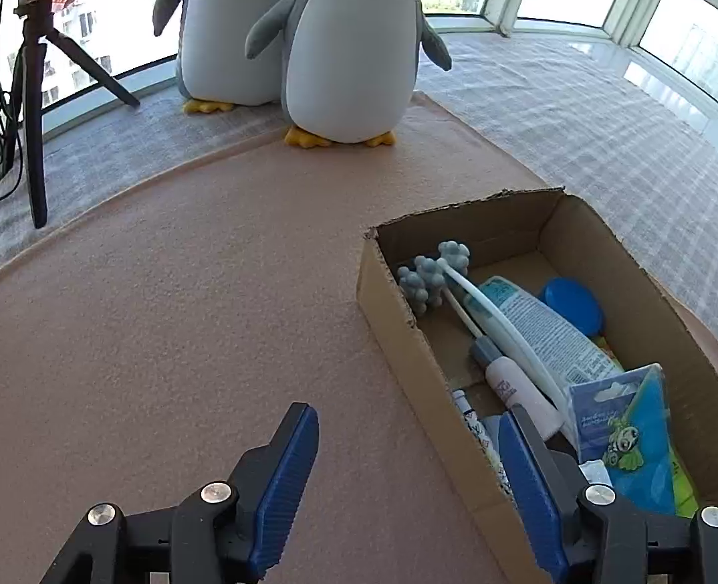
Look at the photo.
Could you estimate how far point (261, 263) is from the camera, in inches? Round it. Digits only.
11
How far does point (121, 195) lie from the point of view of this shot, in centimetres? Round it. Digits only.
30
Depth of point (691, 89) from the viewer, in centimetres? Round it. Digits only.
88
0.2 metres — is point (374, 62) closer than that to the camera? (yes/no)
no
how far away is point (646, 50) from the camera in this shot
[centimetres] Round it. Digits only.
97
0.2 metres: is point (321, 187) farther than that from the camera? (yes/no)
yes
